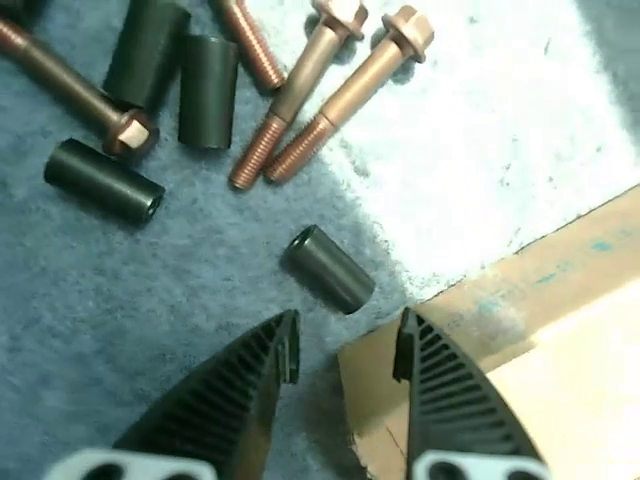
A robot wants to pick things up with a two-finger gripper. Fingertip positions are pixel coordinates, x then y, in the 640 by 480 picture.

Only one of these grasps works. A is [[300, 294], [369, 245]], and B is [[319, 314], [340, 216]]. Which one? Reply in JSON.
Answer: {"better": "A", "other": "slips"}

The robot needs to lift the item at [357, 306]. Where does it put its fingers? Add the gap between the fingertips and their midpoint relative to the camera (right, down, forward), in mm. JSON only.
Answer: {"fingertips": [[289, 298], [370, 234]], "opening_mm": 41, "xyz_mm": [-1, 10, 178]}

